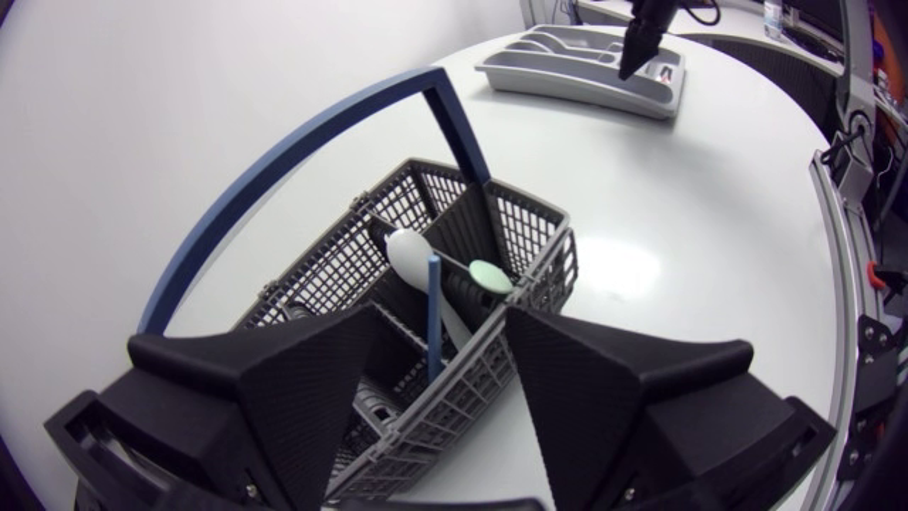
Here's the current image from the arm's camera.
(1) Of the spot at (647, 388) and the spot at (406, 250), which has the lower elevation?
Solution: It's the spot at (406, 250).
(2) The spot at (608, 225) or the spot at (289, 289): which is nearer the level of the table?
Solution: The spot at (608, 225) is lower.
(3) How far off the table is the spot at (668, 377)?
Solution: It's 0.205 m up.
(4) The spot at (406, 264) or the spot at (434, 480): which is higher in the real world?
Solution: The spot at (406, 264) is higher.
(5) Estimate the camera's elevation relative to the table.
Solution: The camera is at 0.261 m.
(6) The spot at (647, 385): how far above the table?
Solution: It's 0.206 m up.
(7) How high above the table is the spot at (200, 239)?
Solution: Its height is 0.215 m.
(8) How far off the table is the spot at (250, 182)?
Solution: It's 0.217 m up.
